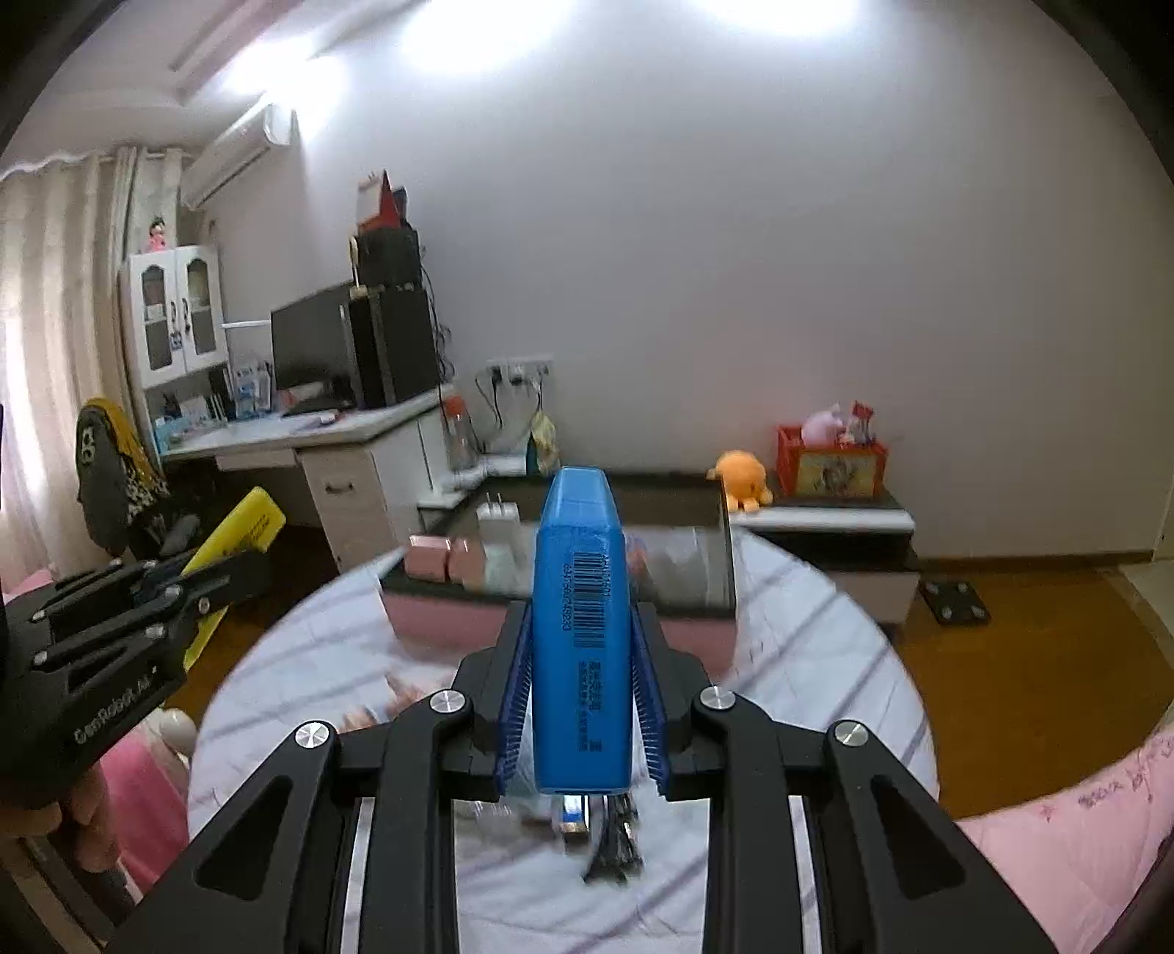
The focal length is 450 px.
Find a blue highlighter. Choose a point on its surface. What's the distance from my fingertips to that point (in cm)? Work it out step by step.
Where the fingertips would meet: pixel (581, 627), depth ≈ 12.9 cm
Blue highlighter: pixel (580, 697), depth ≈ 9.9 cm
Ahead = object depth − fingertip depth = 9.9 − 12.9 = -3.0 cm
Right of the fingertips ≈ 0.0 cm
Down from the fingertips ≈ 0.9 cm
Distance = √(ahead² + right² + down²) = √((-3.0)² + 0.0² + 0.9²) = 3.1 cm
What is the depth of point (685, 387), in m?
1.365
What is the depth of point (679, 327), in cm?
129.3
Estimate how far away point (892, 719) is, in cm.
21.7
